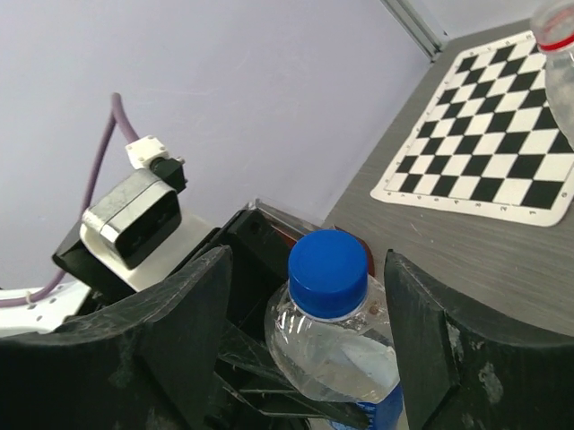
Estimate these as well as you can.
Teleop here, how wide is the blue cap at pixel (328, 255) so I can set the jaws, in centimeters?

2.8cm

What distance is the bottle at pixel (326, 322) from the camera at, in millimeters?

158mm

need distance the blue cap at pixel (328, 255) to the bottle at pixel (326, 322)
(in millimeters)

34mm

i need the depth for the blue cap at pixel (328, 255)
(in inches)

5.5in

